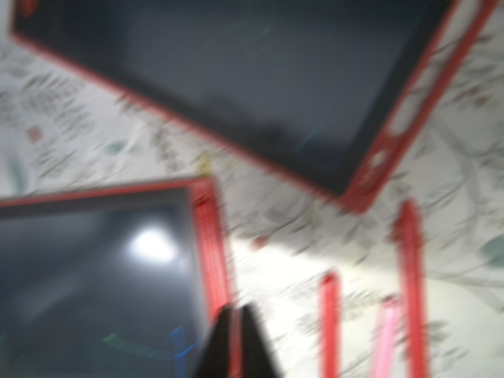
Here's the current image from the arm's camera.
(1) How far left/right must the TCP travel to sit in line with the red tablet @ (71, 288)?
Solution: Left 120 millimetres.
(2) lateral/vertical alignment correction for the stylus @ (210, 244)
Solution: Left 19 millimetres, up 3 millimetres.
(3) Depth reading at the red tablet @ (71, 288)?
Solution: 155 millimetres.
